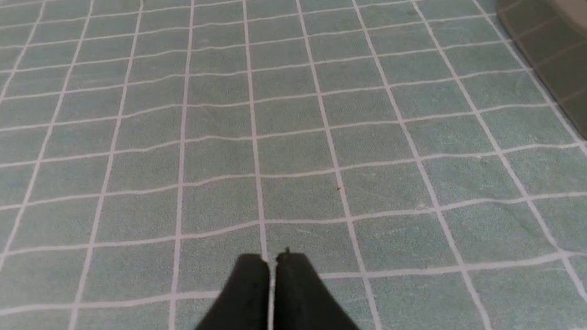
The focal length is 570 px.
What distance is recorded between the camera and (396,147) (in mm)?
354

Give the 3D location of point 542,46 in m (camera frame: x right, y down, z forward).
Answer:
(0.155, -0.074, 0.366)

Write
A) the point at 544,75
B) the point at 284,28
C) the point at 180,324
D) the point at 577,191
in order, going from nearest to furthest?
the point at 180,324 → the point at 577,191 → the point at 544,75 → the point at 284,28

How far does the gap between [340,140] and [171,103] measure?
0.403 ft

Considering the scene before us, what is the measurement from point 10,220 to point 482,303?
25.3 centimetres

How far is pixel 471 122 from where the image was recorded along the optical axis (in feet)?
1.21

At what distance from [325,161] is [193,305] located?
121 mm

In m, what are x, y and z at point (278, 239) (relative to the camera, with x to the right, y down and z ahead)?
(-0.008, 0.040, 0.302)

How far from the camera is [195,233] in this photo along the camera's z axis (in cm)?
30.5

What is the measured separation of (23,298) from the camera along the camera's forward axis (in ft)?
0.90

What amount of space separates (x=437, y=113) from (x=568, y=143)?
0.08 meters

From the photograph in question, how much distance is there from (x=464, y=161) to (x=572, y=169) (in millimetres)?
58

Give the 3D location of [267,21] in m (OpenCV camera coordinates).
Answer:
(-0.022, -0.122, 0.477)

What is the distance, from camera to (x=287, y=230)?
1.004 feet

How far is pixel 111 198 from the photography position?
326mm

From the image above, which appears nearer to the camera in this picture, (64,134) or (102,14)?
(64,134)

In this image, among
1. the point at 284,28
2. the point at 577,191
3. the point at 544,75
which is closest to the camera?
the point at 577,191

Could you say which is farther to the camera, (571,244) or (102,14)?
(102,14)

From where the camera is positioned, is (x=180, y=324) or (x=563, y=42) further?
(x=563, y=42)

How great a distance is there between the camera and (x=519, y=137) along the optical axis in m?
0.36

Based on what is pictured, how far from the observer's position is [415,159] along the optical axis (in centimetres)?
34.5

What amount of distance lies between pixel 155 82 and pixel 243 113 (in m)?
0.08

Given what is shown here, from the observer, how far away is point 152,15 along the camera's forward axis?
1.605 ft
